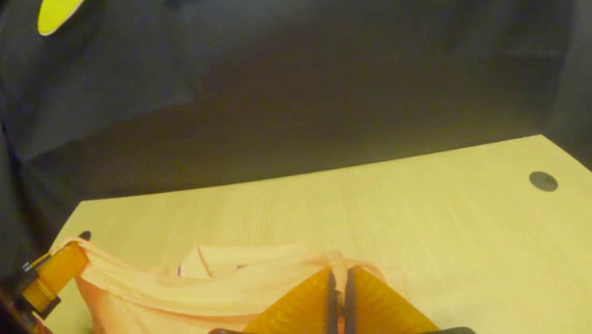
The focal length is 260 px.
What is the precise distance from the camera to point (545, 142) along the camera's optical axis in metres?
0.327

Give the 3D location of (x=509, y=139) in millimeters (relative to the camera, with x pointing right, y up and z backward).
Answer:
(407, 60, -362)

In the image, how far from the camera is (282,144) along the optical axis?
0.371 m

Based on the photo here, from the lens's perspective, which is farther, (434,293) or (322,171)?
(322,171)

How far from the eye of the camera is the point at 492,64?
269 mm

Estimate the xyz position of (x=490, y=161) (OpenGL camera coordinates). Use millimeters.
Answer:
(318, 10, -332)

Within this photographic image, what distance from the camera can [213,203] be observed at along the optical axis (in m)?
0.388

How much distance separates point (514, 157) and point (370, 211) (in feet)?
0.960

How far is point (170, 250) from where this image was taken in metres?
0.312

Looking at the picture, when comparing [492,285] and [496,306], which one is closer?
[496,306]

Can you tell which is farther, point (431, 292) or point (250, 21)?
point (250, 21)

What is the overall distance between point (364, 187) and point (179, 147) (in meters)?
0.290

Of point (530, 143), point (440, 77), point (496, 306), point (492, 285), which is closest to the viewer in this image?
point (496, 306)

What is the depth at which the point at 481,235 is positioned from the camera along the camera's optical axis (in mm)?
228

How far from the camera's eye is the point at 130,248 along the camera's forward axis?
32.0 cm

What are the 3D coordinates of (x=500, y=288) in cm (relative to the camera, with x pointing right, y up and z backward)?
(19.3, -14.1, -16.2)

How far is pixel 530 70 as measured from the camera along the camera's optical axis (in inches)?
10.31

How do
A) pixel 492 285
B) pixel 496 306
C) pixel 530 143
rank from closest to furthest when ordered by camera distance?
pixel 496 306
pixel 492 285
pixel 530 143

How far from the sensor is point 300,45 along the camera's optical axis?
275 mm

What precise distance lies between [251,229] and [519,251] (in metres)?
0.335

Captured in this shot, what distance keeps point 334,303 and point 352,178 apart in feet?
0.954

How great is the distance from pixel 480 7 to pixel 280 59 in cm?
29.1

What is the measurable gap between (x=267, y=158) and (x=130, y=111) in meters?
0.241
